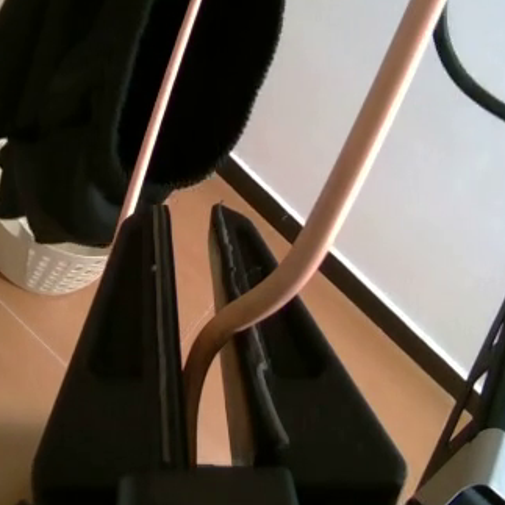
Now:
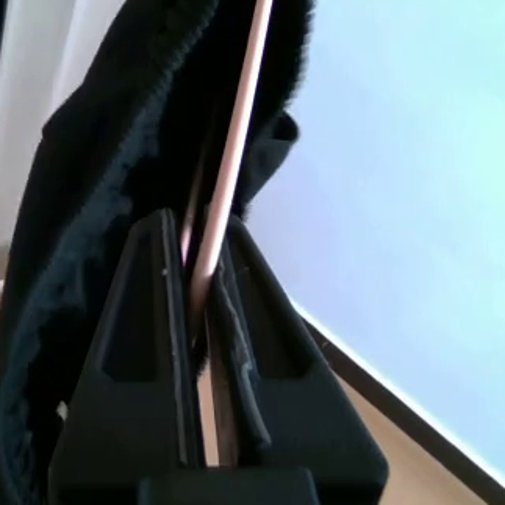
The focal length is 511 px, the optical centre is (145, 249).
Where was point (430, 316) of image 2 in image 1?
[390, 192]
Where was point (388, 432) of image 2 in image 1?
[336, 300]
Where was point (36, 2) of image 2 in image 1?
out of view
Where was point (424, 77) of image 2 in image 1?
out of view
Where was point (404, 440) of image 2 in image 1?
[350, 307]
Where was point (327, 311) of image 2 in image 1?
[290, 185]
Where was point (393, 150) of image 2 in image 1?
[375, 12]
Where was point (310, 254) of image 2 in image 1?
[278, 125]
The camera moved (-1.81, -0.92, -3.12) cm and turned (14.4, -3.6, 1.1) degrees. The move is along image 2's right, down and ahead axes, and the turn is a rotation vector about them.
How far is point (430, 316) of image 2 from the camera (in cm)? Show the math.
Match in image 1: (390, 192)
Lens distortion: small
Corrected for the turn = (390, 192) rotated by (-14.4, 3.6, -1.1) degrees = (432, 316)
Disparity in x = 432 - 430 = 2 px, too small to triangulate
Depth ~ 128.2 cm
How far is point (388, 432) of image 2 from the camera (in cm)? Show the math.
Match in image 1: (336, 300)
Lens distortion: small
Corrected for the turn = (336, 300) rotated by (-14.4, 3.6, -1.1) degrees = (389, 435)
Disparity in y = 435 - 432 = 3 px, too small to triangulate
Depth ~ 143.7 cm
